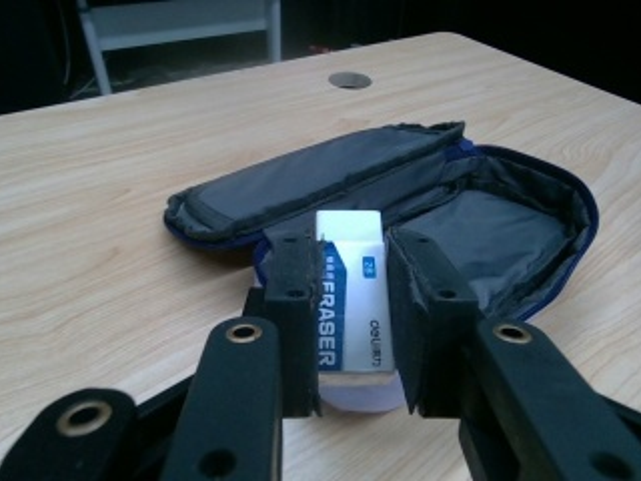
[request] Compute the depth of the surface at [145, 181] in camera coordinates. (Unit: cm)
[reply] That's 33.2 centimeters.
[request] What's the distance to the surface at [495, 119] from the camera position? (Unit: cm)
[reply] The surface at [495, 119] sits about 44.7 centimeters away.
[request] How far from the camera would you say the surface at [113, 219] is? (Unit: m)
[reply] Roughly 0.296 meters from the viewpoint.
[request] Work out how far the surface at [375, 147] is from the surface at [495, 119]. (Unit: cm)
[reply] roughly 20.1 centimeters
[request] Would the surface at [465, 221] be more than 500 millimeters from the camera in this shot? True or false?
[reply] false
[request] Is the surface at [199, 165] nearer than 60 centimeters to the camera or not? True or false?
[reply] true
